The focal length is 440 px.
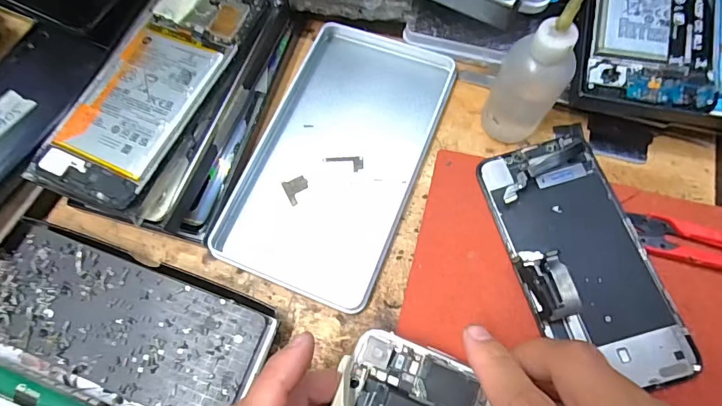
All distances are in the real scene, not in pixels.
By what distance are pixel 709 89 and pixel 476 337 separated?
19.2cm

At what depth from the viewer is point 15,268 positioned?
0.835ft

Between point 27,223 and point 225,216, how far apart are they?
4.85 inches

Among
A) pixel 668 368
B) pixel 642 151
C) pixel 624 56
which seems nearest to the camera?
pixel 668 368

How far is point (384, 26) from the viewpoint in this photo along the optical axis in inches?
12.25

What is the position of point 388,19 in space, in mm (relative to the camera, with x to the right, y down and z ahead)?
(18, -125, 297)

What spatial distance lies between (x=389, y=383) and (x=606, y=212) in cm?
16.0

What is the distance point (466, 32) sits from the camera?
297 millimetres

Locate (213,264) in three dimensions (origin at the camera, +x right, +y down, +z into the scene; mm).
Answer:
(-91, 38, 269)

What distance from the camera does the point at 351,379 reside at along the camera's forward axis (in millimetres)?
223

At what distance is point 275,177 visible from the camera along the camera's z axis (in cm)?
28.7

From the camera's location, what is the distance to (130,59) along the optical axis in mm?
265

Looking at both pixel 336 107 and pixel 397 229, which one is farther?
pixel 336 107

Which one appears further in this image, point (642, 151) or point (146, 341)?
point (642, 151)

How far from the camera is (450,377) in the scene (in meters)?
0.225

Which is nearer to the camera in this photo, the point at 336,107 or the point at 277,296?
the point at 277,296

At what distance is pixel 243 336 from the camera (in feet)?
0.799

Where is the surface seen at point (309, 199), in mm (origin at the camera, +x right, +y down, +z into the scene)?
(-33, -2, 278)

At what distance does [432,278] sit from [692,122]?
182mm

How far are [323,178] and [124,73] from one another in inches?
5.31

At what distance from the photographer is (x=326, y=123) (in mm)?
298

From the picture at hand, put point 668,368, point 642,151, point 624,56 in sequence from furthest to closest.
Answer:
point 642,151 > point 624,56 > point 668,368

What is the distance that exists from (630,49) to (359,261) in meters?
0.197
